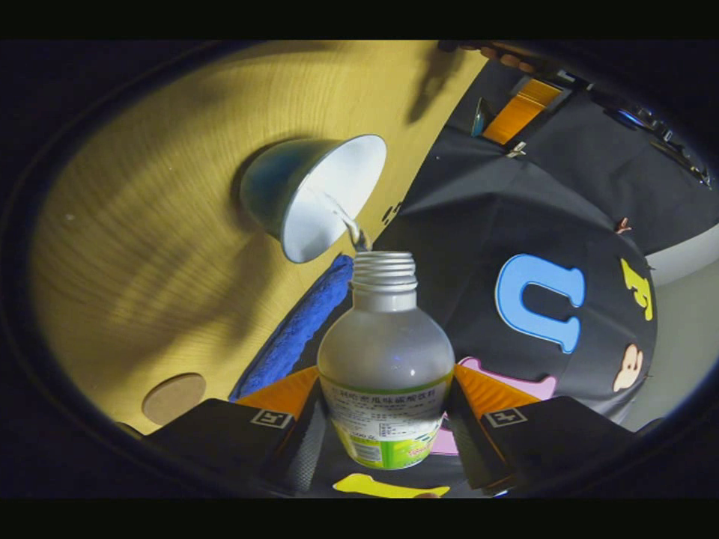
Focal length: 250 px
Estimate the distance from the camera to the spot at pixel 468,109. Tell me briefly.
Depth: 49.8 centimeters.

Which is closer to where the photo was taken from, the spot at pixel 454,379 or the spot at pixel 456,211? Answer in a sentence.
The nearer one is the spot at pixel 454,379.

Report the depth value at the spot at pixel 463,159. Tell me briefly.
52.2 centimeters, roughly.

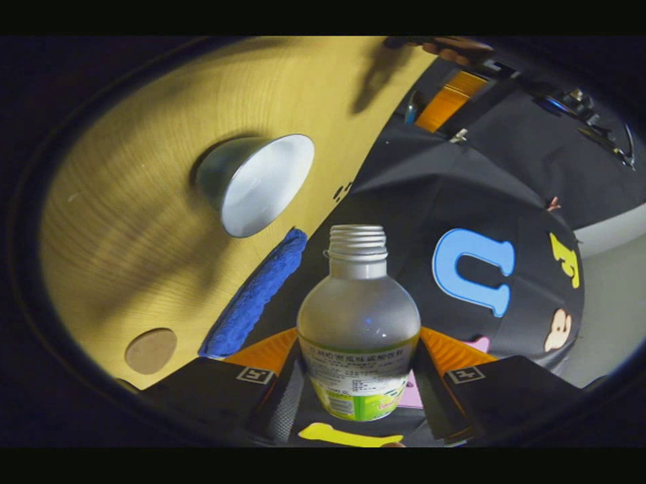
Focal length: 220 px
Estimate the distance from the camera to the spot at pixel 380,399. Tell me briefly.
Depth: 8.7 centimeters.

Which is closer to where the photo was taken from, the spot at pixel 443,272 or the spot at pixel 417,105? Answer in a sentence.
The nearer one is the spot at pixel 417,105.

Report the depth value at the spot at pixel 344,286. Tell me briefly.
9.2 centimeters, roughly.

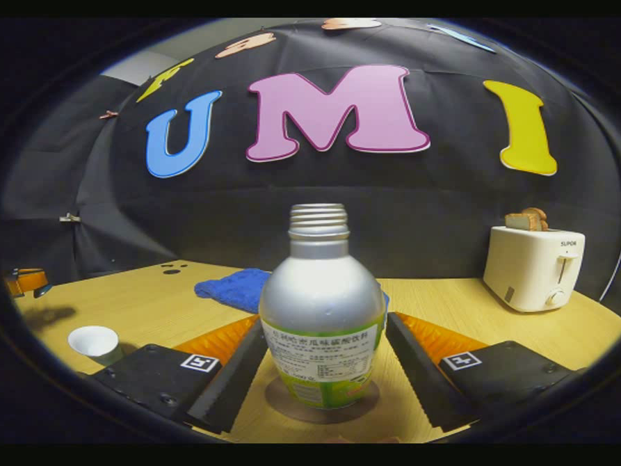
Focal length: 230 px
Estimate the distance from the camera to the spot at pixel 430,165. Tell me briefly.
Depth: 35.4 centimeters.

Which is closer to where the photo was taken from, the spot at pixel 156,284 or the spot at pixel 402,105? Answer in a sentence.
The nearer one is the spot at pixel 402,105.

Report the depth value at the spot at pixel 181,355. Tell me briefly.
7.6 centimeters, roughly.

